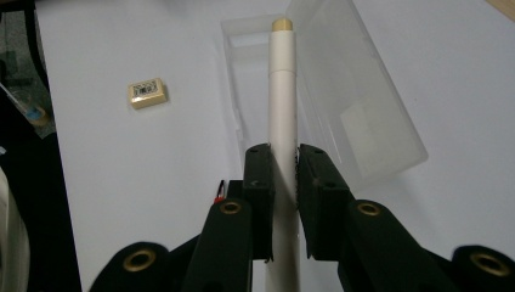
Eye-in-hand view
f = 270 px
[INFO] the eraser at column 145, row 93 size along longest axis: 33 millimetres
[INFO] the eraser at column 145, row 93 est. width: 23 millimetres
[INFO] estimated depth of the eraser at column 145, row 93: 254 millimetres
